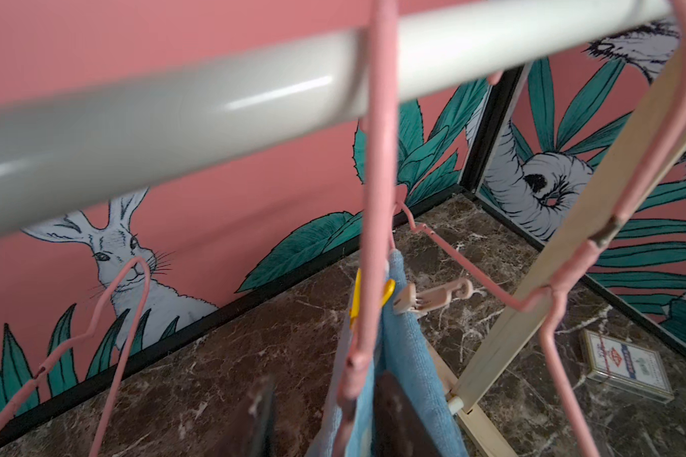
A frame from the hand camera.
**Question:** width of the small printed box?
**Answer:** about 6 cm

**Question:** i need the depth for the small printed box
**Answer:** about 44 cm

